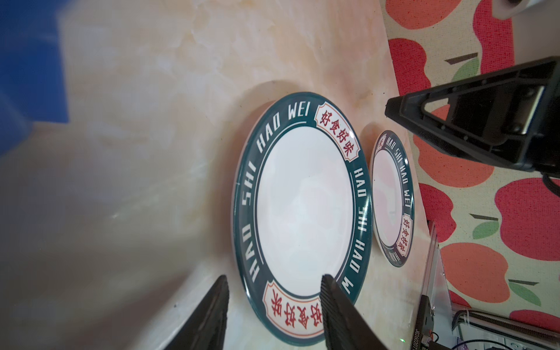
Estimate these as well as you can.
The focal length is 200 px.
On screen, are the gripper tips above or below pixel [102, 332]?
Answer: Above.
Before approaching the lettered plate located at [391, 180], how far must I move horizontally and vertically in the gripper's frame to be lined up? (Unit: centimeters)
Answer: right 19.0, down 6.6
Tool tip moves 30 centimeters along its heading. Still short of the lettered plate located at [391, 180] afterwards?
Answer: No.
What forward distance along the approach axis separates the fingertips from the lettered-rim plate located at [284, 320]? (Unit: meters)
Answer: 0.012
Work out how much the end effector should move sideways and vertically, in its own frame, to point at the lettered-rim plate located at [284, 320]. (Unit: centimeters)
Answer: right 0.7, down 5.1
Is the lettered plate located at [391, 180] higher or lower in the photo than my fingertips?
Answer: Higher.
